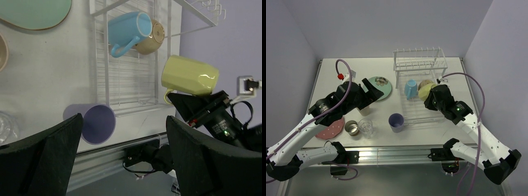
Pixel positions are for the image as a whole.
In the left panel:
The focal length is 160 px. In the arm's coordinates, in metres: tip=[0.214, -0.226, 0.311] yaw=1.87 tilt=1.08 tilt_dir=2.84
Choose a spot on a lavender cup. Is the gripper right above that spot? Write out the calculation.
Lavender cup: pixel (97, 124)
Where the gripper would land: (31, 100)
Gap right in the image ≈ 0.119 m
Gap up in the image ≈ -0.061 m
Image right, in the arm's axes = (cos(yaw), sin(yaw)) = (cos(1.87), sin(1.87)) = (-0.295, 0.956)
Image up, in the arm's axes = (-sin(yaw), cos(yaw)) = (-0.956, -0.295)
Move = gap right * image right + gap up * image up = 0.119 * (-0.295, 0.956) + (-0.061) * (-0.956, -0.295) = (0.023, 0.132) m
Goal = tip + move = (0.214, -0.226) + (0.023, 0.132) = (0.237, -0.094) m
Length of the move = sqrt(0.023^2 + 0.132^2) = 0.134 m
Lined up (within 0.02 m)? 0.134 >= 0.02, so no
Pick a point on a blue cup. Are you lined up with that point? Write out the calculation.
Blue cup: pixel (124, 26)
Where the gripper would land: (31, 100)
Gap right in the image ≈ 0.164 m
Gap up in the image ≈ 0.173 m
Image right, in the arm's axes = (cos(yaw), sin(yaw)) = (cos(1.87), sin(1.87)) = (-0.295, 0.956)
Image up, in the arm's axes = (-sin(yaw), cos(yaw)) = (-0.956, -0.295)
Move = gap right * image right + gap up * image up = 0.164 * (-0.295, 0.956) + 0.173 * (-0.956, -0.295) = (-0.214, 0.106) m
Goal = tip + move = (0.214, -0.226) + (-0.214, 0.106) = (0.000, -0.120) m
Length of the move = sqrt((-0.214)^2 + 0.106^2) = 0.239 m
Lined up (within 0.02 m)? 0.239 >= 0.02, so no
